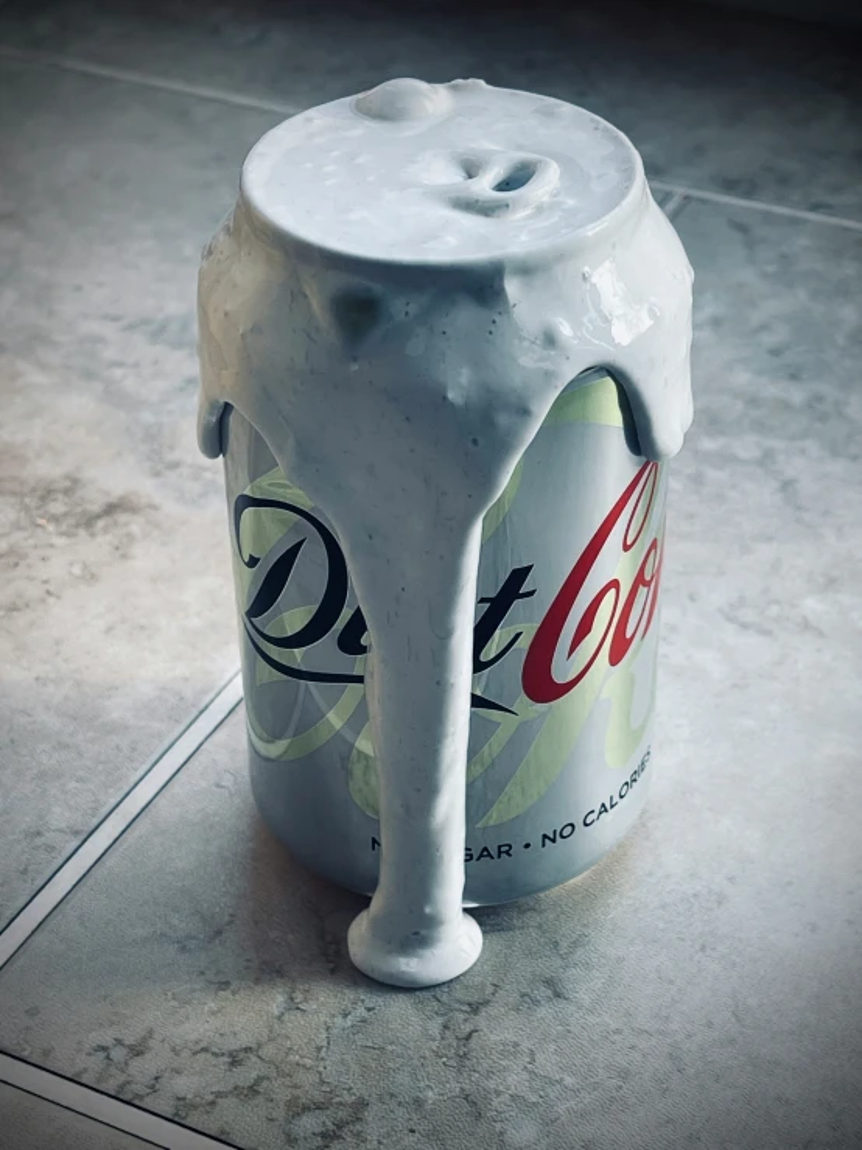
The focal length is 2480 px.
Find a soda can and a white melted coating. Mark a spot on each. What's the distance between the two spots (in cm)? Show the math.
Soda can: at (518, 634), depth ≈ 37.3 cm
White melted coating: at (430, 397), depth ≈ 33.7 cm
Offset across the image ≈ 3.6 cm
Depth offset = 37.3 − 33.7 = 3.6 cm
Distance = √(offset across the image² + depth offset²) = √(3.6² + 3.6²) = 5.1 cm
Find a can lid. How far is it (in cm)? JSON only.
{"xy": [441, 173], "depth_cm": 35.9}
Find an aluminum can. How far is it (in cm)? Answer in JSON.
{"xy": [542, 511], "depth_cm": 36.1}
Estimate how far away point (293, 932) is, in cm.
41.2
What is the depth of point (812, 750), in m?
0.448
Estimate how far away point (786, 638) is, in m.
0.475
